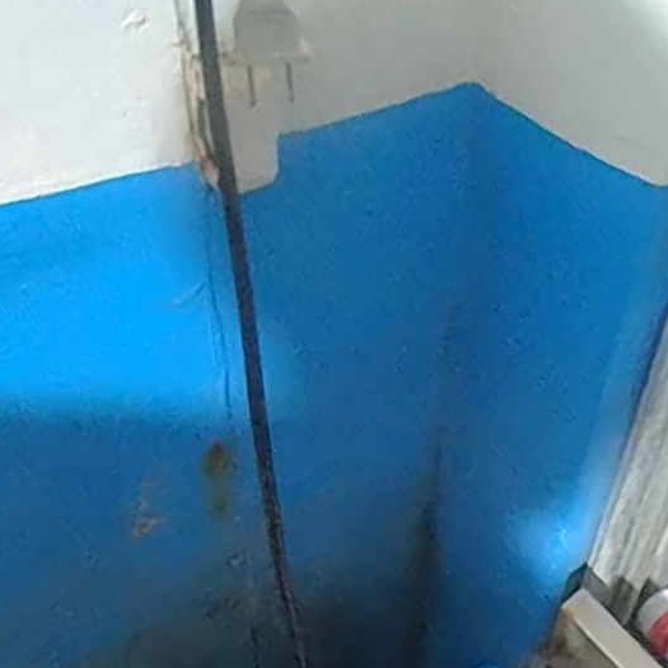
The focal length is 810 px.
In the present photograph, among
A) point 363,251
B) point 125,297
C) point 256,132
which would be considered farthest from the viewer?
point 363,251

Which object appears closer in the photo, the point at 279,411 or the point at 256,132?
the point at 256,132

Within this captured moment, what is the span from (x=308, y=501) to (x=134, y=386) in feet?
0.605

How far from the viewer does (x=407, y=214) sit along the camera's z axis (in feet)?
1.610

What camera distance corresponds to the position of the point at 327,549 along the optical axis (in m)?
0.640

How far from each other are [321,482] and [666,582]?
0.263 m

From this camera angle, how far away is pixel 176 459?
0.495 m

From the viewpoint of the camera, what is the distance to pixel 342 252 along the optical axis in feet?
1.555

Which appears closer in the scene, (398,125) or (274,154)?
(274,154)

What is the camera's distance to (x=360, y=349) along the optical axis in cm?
53.7

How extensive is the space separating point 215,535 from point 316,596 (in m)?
0.158

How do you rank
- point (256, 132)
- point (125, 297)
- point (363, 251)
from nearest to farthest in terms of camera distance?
point (256, 132) → point (125, 297) → point (363, 251)

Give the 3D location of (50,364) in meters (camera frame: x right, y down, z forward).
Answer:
(-0.149, 0.016, 0.434)

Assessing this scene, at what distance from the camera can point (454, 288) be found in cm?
54.9

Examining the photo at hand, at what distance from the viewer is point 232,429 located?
0.499 meters

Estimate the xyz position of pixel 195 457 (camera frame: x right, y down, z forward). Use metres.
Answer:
(-0.083, 0.074, 0.497)

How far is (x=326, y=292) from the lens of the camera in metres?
0.485

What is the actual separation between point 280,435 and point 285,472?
0.038 meters

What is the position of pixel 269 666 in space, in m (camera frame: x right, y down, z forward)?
(-0.051, 0.263, 0.656)

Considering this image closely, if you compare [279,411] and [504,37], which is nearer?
[504,37]

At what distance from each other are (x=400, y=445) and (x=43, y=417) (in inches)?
10.50

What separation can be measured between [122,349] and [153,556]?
0.147 m

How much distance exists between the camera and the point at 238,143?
357 mm
